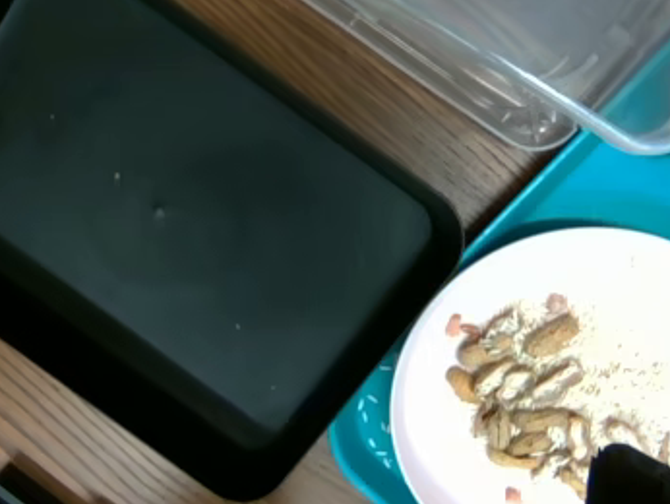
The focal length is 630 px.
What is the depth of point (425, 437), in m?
0.330
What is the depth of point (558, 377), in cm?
31.0
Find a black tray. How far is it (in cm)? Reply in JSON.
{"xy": [109, 187], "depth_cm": 33.6}
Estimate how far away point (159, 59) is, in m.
0.322
